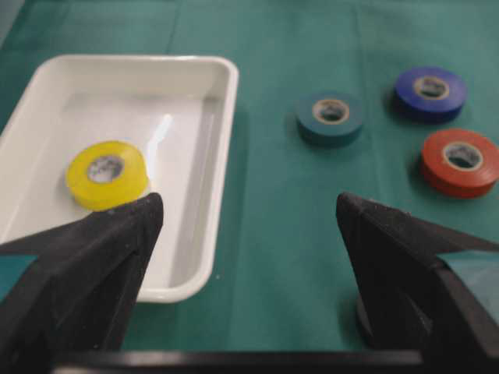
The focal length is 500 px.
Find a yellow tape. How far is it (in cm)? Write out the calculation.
Position in the image: (106, 177)
Edge pixels: (68, 187), (144, 163)
Apparent size = sqrt((144 - 68)**2 + (187 - 163)**2) = 80 px
Physical size ~ 7.5 cm
Depth = focal length * physical size / apparent size = 500 * 7.5 / 80 = 46.9 cm
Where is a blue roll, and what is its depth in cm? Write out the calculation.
Position in the image: (330, 116)
Edge pixels: (298, 118), (362, 118)
Apparent size = 362 - 298 = 64 px
Physical size ~ 6.7 cm
Depth = focal length * physical size / apparent size = 500 * 6.7 / 64 = 52.3 cm
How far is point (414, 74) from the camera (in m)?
0.560
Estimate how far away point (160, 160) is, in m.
0.517
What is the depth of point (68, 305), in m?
0.095
